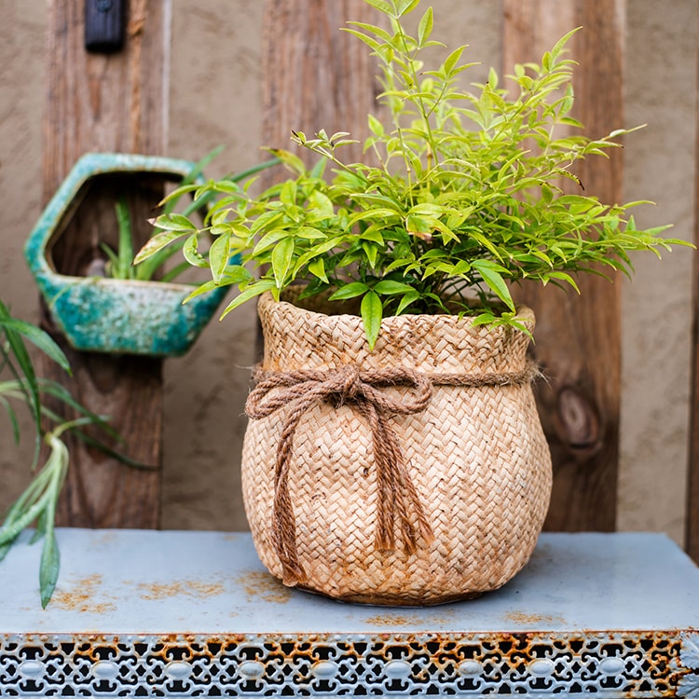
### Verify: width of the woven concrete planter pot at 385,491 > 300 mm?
No

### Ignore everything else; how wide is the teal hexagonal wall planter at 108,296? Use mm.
I'd put it at 157 mm.

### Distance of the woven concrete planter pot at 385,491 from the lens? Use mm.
851 mm from the camera.

